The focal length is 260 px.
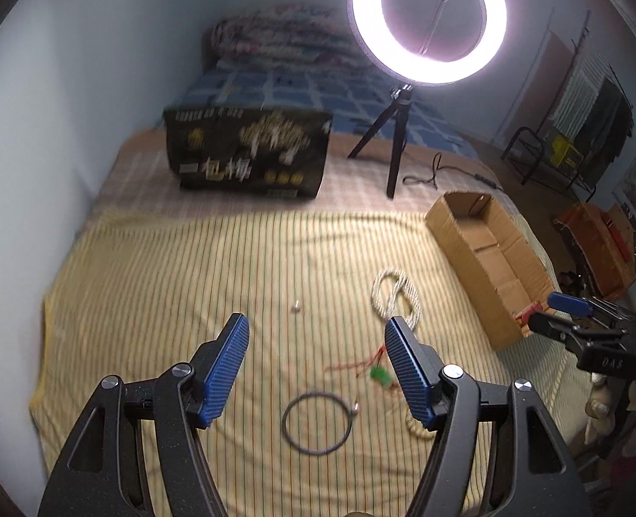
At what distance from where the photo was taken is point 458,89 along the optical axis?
4.623ft

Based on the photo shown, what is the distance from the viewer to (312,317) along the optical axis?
29.8cm

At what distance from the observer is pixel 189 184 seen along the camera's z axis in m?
0.37

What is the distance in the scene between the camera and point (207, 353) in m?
0.08

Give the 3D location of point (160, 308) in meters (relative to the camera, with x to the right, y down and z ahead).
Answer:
(-0.184, 0.059, 0.260)

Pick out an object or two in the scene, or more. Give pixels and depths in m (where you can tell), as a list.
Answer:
- black tripod (396,135): 0.399 m
- black printed bag (247,151): 0.338 m
- green charm (377,373): 0.269 m
- dark cord ring (317,423)
- yellow striped cloth (188,282): 0.287 m
- loose bead (296,307): 0.299 m

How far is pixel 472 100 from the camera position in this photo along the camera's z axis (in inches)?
58.15

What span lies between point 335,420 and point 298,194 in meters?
0.32

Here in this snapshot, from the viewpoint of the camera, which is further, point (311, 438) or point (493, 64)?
point (493, 64)

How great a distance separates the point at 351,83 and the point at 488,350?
106.6 cm

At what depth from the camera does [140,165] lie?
1.294 feet

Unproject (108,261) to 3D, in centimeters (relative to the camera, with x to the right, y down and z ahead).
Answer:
(-28.9, 0.6, 27.2)

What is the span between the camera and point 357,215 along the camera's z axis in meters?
0.40

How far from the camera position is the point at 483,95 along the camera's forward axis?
4.646 ft

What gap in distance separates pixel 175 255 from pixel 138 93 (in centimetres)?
45.7

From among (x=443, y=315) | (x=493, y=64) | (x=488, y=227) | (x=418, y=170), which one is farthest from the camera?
(x=493, y=64)

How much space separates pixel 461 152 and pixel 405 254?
1.882ft
